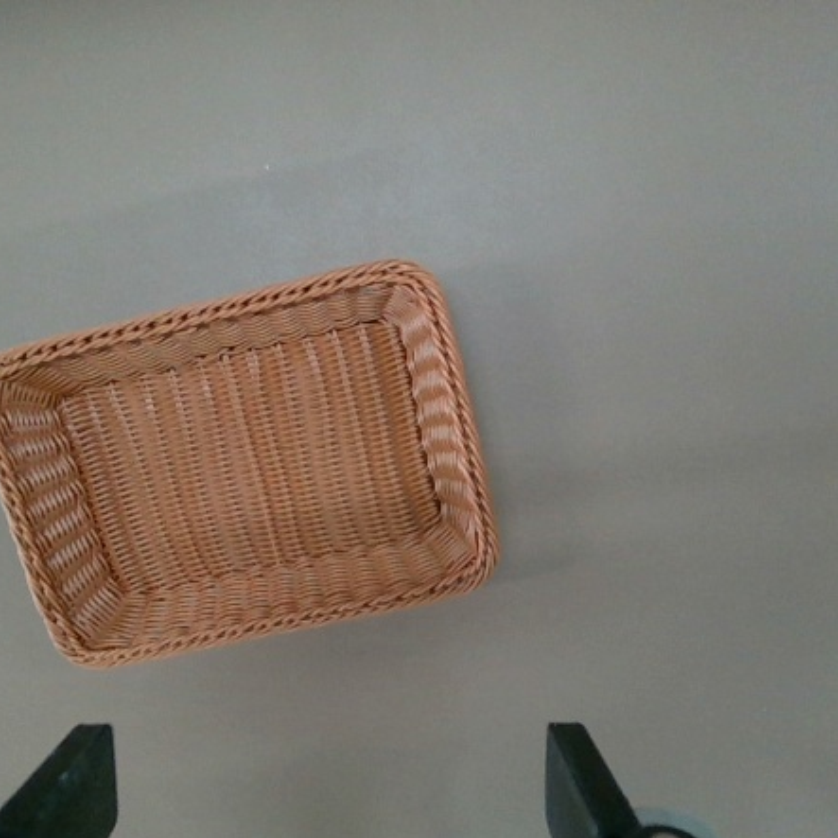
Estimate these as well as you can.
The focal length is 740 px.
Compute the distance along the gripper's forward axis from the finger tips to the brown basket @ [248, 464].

around 16.6 in

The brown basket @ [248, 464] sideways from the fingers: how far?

3.7 in left

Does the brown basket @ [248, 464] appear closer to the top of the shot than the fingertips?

yes

